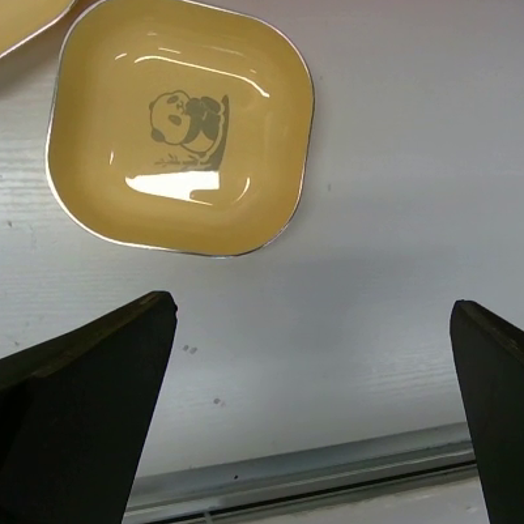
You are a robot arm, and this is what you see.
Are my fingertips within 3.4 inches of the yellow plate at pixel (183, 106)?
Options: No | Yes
No
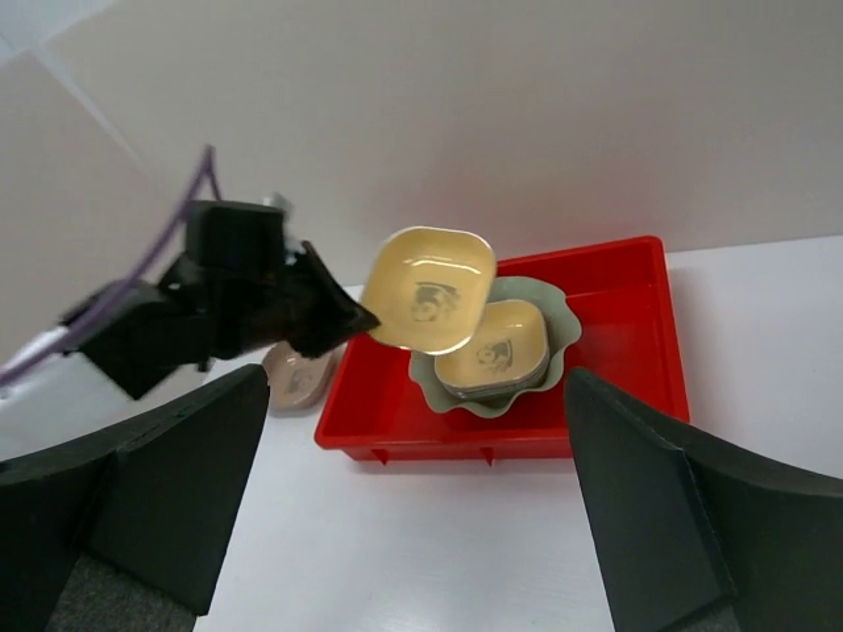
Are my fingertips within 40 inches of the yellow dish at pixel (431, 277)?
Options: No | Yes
Yes
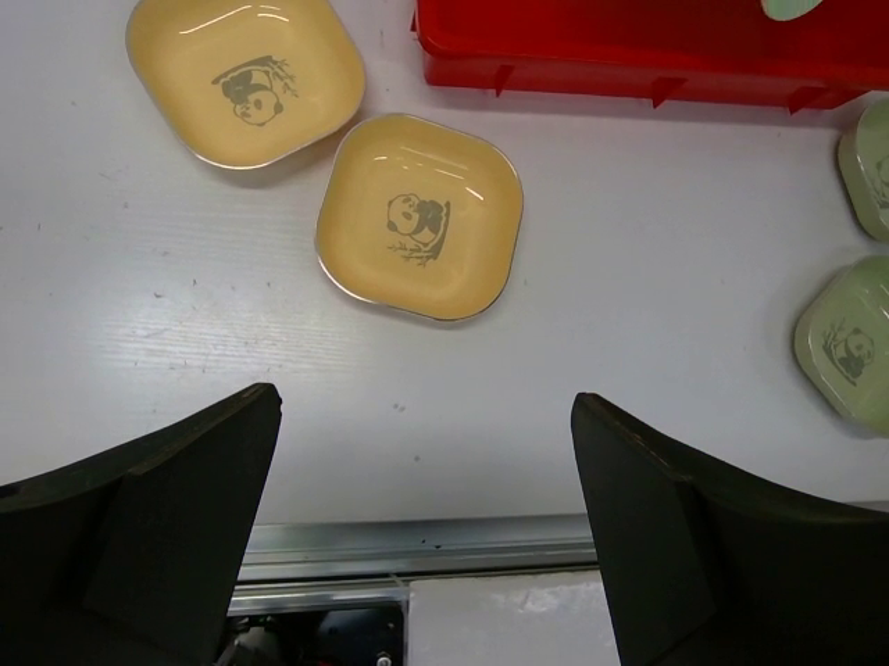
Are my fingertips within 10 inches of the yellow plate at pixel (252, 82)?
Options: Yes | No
No
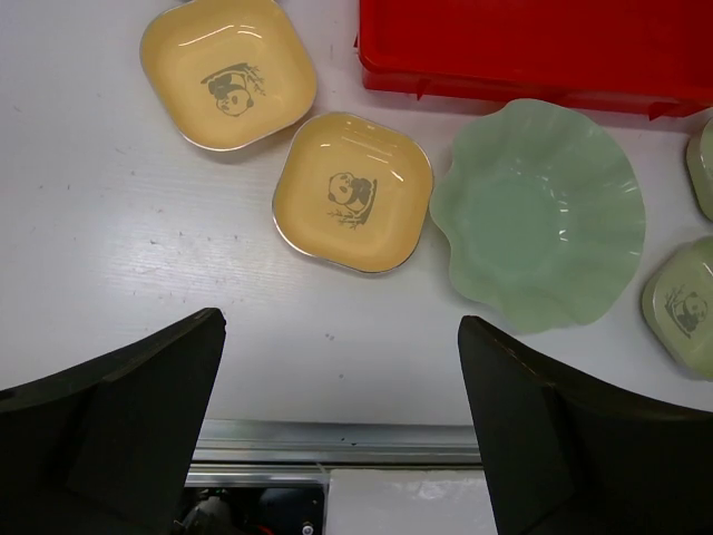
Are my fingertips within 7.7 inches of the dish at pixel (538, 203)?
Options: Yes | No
No
